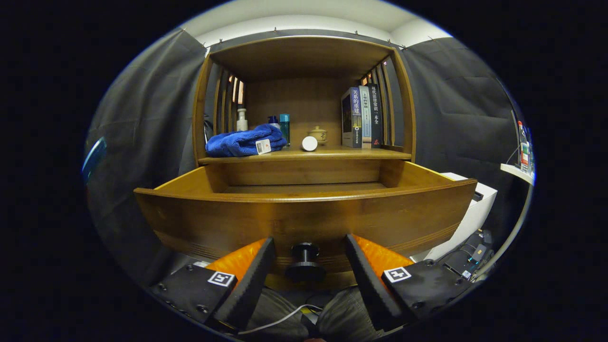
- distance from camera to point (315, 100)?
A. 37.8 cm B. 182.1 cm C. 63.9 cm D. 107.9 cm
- C
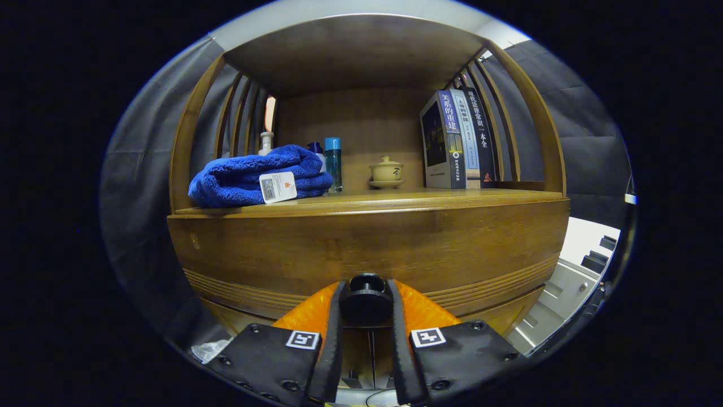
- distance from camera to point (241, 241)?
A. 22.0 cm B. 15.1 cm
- B
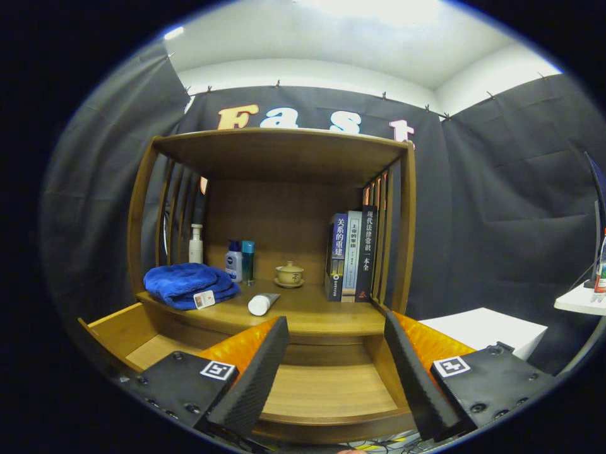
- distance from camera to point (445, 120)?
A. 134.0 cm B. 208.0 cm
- A
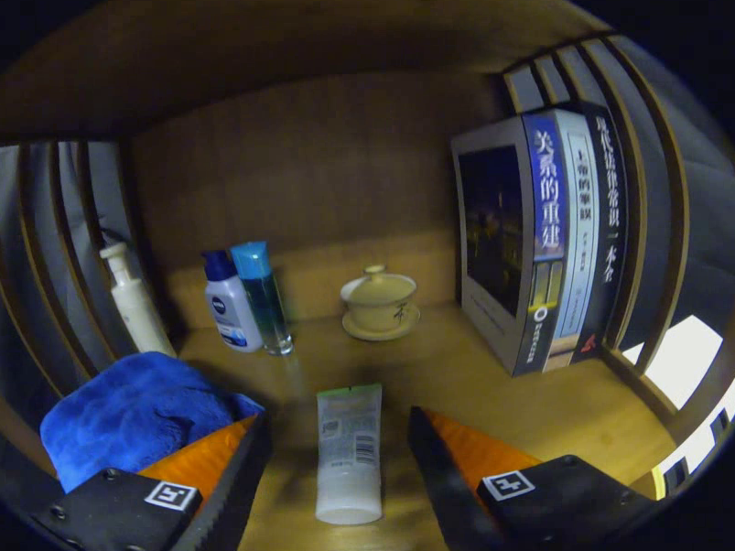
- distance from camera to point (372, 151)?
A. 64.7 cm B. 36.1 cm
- B
